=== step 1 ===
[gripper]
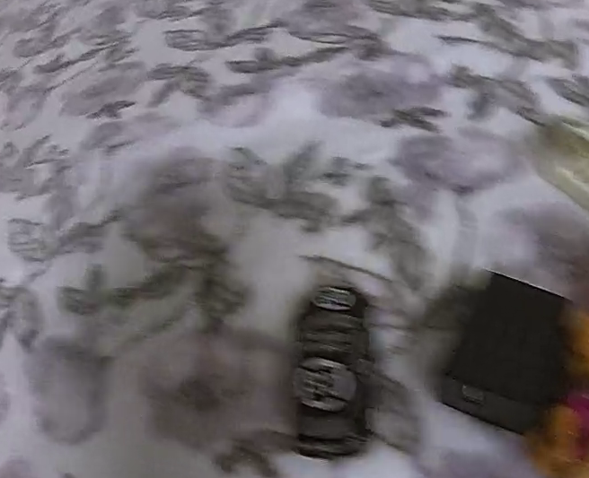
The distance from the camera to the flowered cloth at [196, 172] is 310 millimeters.
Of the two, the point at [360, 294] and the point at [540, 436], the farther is the point at [360, 294].
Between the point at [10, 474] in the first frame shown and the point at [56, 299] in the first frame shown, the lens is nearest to the point at [10, 474] in the first frame shown.
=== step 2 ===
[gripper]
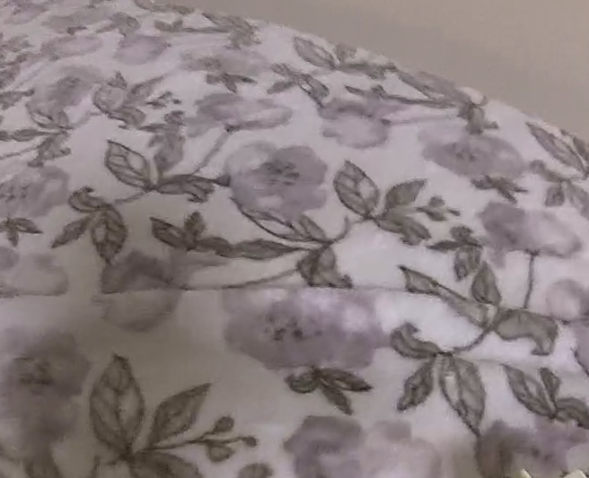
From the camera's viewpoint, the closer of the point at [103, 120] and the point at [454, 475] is the point at [454, 475].
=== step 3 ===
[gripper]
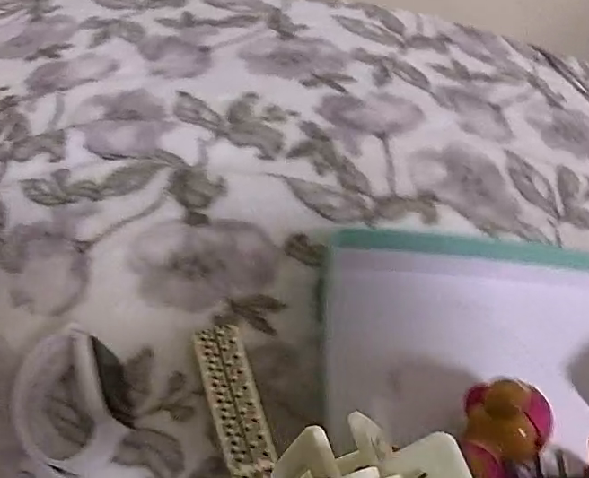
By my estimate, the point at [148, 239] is 271 millimeters from the camera.
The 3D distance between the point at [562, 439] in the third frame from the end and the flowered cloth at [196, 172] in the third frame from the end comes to 234 millimeters.
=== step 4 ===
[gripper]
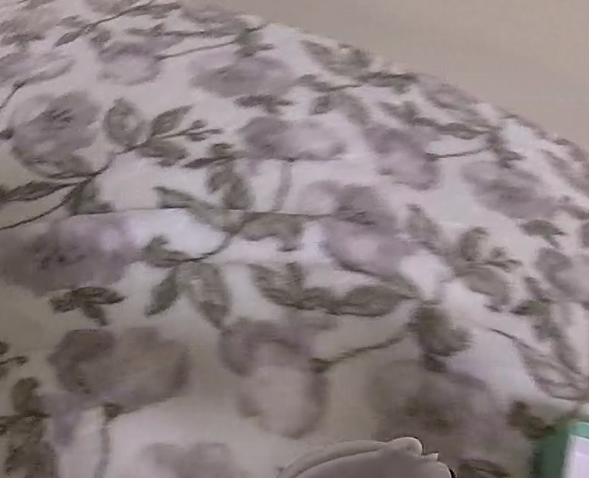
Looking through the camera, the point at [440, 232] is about 328 millimeters away.
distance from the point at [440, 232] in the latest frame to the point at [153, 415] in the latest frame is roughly 198 millimeters
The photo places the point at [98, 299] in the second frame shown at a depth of 258 millimeters.
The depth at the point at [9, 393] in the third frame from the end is 224 millimeters.
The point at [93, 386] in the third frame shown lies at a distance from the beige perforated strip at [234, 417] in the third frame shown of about 57 millimeters.
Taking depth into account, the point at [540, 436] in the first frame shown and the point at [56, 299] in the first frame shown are 250 millimeters apart.
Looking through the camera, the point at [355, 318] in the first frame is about 217 millimeters away.
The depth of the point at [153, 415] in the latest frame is 229 millimeters.
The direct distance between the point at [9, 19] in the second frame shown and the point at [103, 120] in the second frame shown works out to 289 millimeters.
